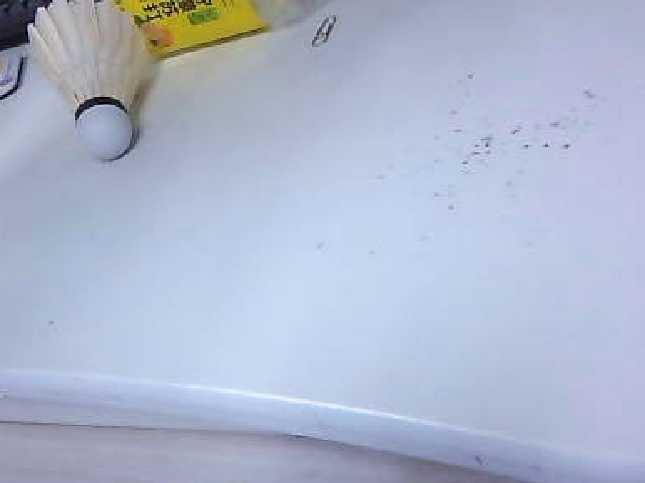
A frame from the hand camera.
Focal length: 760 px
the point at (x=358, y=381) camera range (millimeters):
211
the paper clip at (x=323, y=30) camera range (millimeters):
394
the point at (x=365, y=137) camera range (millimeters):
303
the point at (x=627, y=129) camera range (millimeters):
248
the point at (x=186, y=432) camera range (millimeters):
299
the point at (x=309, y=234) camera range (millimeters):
269
